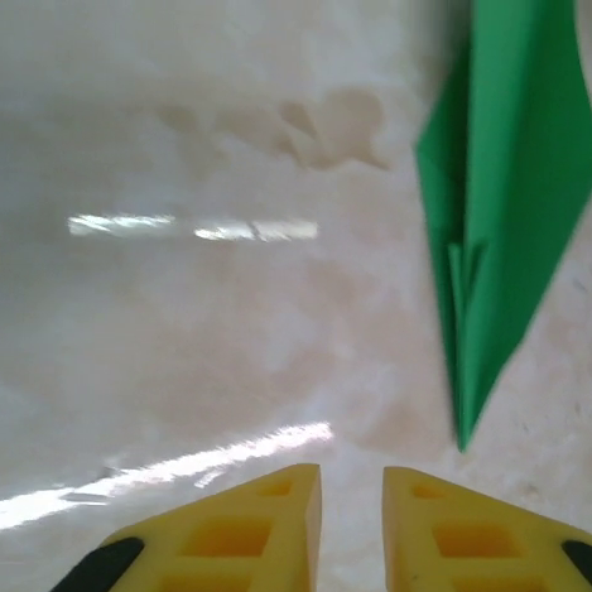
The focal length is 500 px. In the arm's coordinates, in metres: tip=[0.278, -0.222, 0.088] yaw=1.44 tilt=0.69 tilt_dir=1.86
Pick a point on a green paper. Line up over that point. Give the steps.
Green paper: at (510, 152)
Where the gripper would land: (204, 379)
Error right in the picture ≈ 0.115 m
Error up in the picture ≈ 0.074 m
Picture right, in the arm's axes = (cos(yaw), sin(yaw)) = (cos(1.44), sin(1.44)) = (0.130, 0.991)
Picture up, in the arm's axes = (-sin(yaw), cos(yaw)) = (-0.991, 0.130)
Move = error right * picture right + error up * picture up = 0.115 * (0.130, 0.991) + 0.074 * (-0.991, 0.130) = (-0.058, 0.124) m
Target = tip + move = (0.278, -0.222) + (-0.058, 0.124) = (0.220, -0.098) m
Length of the move = sqrt((-0.058)^2 + 0.124^2) = 0.137 m
Lined up before moving (within 0.02 m)? 0.137 >= 0.02, so no
